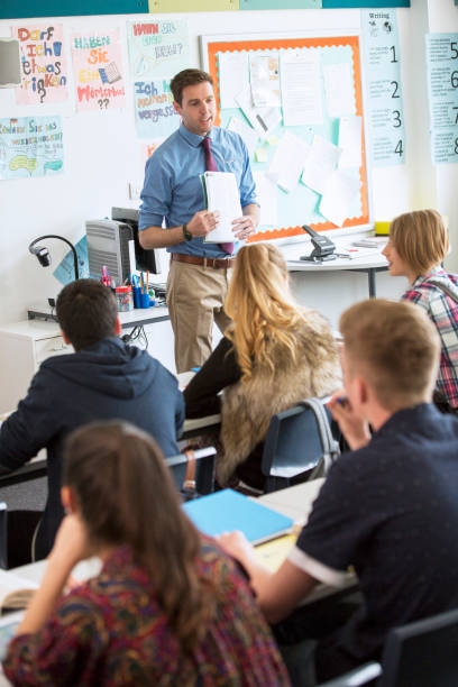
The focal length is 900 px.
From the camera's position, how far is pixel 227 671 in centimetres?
119

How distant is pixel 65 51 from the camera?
482 centimetres

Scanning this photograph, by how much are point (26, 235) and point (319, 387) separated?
2.62m

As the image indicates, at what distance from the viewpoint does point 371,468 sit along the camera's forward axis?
1.48 meters

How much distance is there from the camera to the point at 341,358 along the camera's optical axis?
170 cm

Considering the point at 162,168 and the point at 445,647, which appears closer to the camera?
the point at 445,647

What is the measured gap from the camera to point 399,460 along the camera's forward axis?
149 centimetres

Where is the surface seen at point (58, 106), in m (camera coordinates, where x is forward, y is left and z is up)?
(4.84, 0.92, 1.28)

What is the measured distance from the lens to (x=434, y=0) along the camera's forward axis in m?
6.40

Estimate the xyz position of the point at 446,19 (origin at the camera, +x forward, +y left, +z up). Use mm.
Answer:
(6484, -1567, 2337)

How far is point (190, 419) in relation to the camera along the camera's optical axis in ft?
9.52

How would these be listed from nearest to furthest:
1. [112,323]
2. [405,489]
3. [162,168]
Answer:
[405,489] → [112,323] → [162,168]

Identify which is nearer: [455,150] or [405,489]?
[405,489]

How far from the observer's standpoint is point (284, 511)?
2.06 m

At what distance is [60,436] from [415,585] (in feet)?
3.63

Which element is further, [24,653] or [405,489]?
[405,489]

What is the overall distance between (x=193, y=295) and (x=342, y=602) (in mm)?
2627

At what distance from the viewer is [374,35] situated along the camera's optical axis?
6289 mm

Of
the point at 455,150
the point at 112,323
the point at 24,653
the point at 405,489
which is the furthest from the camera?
the point at 455,150

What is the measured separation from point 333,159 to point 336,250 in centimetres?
67

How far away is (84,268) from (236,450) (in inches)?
100

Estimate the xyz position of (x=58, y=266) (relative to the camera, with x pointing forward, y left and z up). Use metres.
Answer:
(4.96, 0.94, 0.42)

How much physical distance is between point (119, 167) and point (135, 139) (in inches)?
7.6
